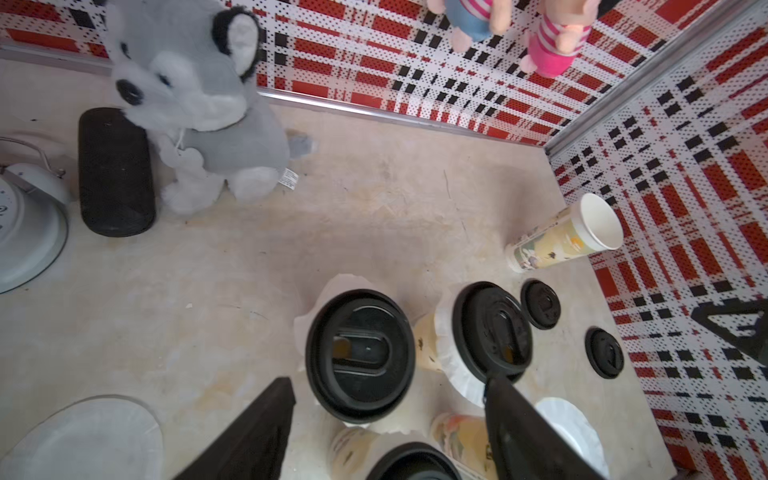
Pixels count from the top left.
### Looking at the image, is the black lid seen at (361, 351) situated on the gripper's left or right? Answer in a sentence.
With the gripper as reference, the black lid seen at (361, 351) sits to the left.

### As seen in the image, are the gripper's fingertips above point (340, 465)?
Yes.

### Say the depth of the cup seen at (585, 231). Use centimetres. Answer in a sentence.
In this image, the depth of the cup seen at (585, 231) is roughly 39.6 cm.

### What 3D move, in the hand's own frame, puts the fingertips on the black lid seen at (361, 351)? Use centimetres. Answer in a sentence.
The TCP reaches the black lid seen at (361, 351) after a tool-frame translation of 1.9 cm to the left, 7.1 cm down and 7.9 cm forward.

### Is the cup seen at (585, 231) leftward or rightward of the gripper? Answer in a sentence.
The side of the gripper that the cup seen at (585, 231) is on is the right.

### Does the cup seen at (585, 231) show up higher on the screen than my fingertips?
Yes.

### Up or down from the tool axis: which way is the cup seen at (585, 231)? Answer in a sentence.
In the gripper's own frame, the vertical direction toward the cup seen at (585, 231) is down.

